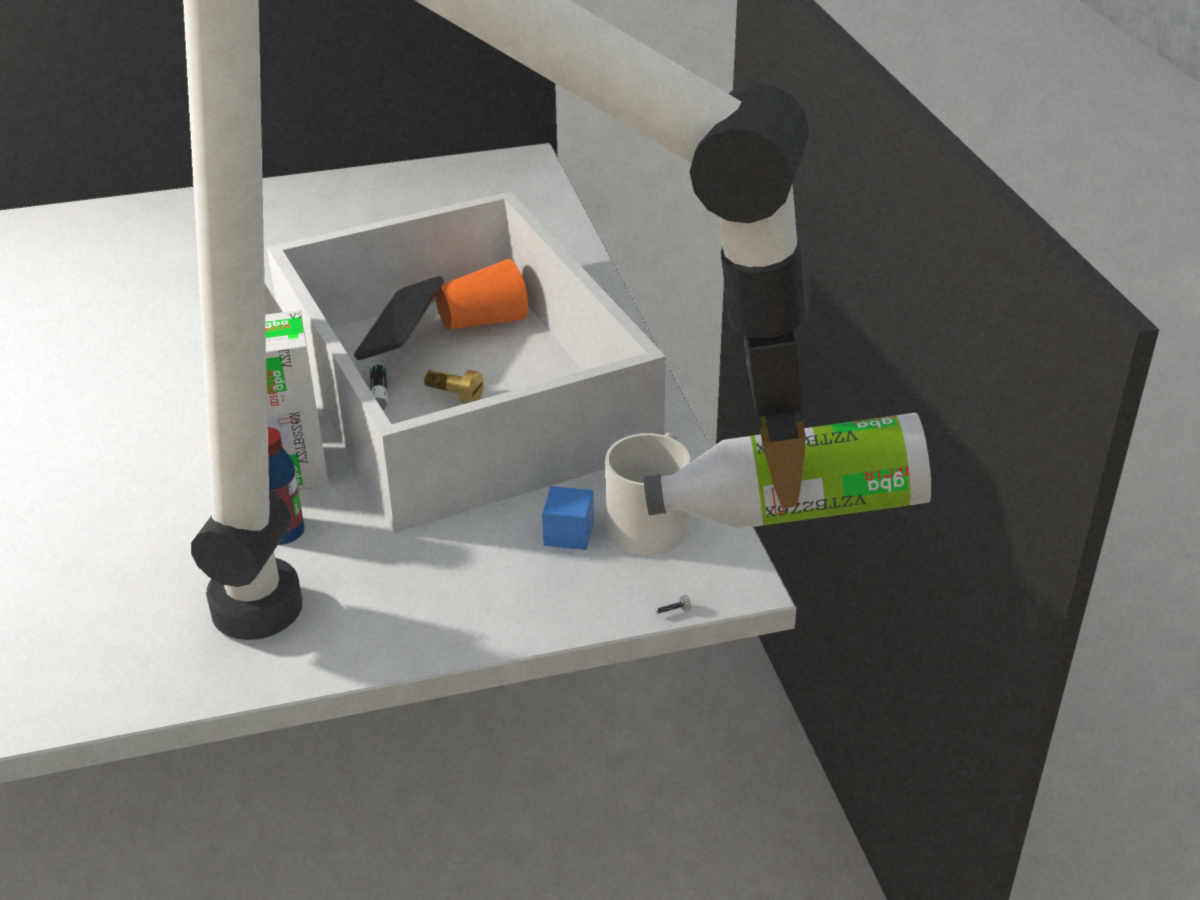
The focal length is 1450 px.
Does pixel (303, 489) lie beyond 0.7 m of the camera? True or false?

true

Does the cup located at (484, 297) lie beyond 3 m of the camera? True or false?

false

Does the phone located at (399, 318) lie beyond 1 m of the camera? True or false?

true

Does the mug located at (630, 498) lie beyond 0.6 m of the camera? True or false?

true

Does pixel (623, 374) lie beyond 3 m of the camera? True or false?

false

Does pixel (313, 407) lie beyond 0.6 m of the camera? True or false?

true

